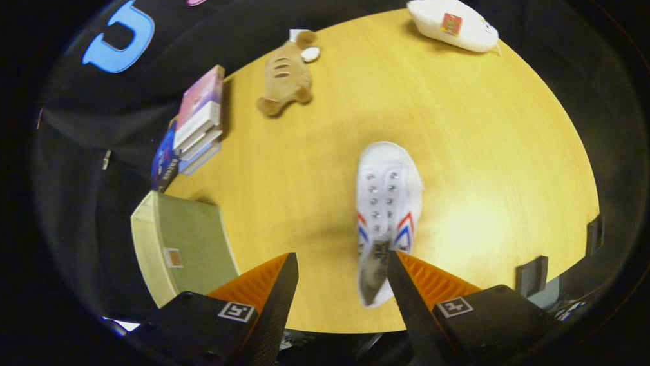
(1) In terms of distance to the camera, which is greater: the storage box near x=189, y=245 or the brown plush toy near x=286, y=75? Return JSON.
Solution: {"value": "brown plush toy"}
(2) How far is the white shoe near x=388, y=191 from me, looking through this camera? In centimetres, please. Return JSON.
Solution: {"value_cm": 24}
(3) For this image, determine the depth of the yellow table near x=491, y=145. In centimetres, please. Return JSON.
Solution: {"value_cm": 23}
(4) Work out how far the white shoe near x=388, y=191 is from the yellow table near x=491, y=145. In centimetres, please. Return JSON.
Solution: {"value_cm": 18}
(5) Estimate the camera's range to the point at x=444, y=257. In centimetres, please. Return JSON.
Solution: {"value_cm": 24}
